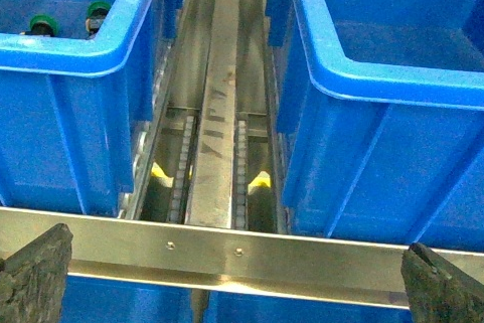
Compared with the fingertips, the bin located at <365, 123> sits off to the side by 3.5 in to the right.
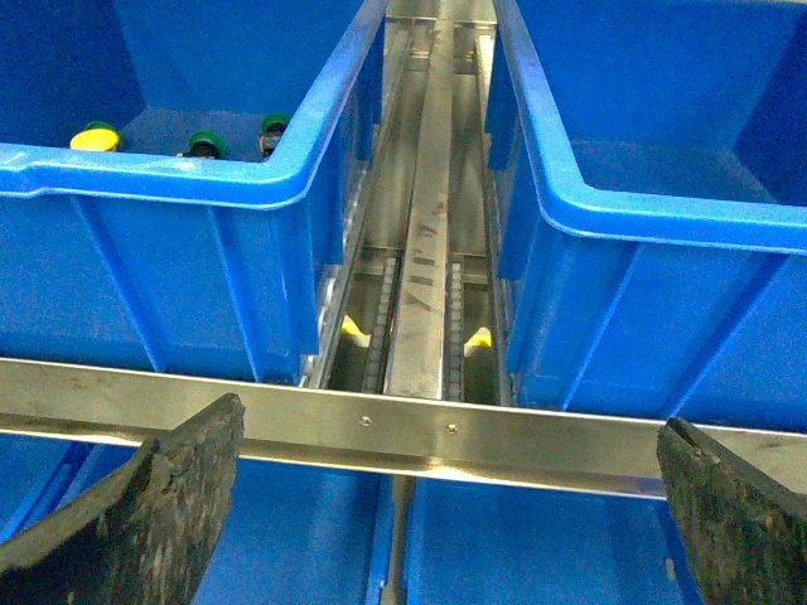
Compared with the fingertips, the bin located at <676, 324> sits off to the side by 5.2 in to the right.
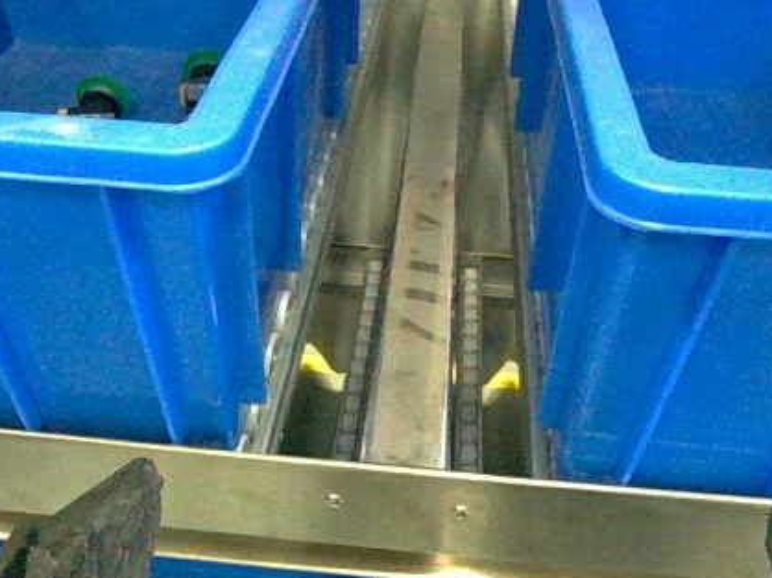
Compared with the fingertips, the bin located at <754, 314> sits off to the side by 4.4 in to the right.
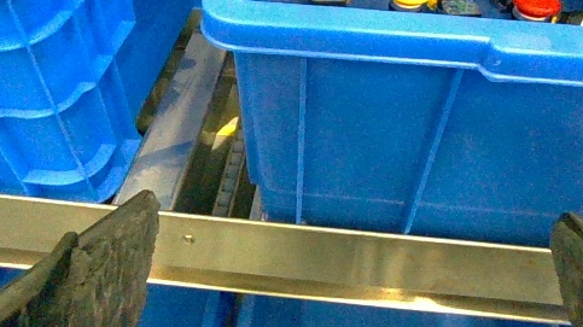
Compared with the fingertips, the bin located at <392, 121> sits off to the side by 1.2 in to the right.
